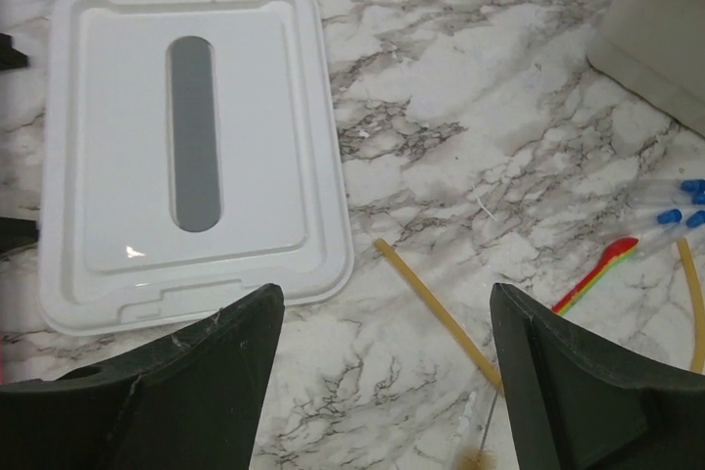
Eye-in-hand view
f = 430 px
1. Should someone behind the camera, looking the same way, grab the white lid near x=196, y=205 with their left or right hand to avoid reaching across their body?
Left.
2. Horizontally in the camera view, the space between the green-orange stick near x=620, y=249 and the white lid near x=196, y=205 lies on which side of the green-orange stick near x=620, y=249, right or left?
Left.
3. If the gripper closed right now aiming at the green-orange stick near x=620, y=249, on which side of the gripper, from the camera's view, would the green-orange stick near x=620, y=249 be left behind, right or left?
Right.
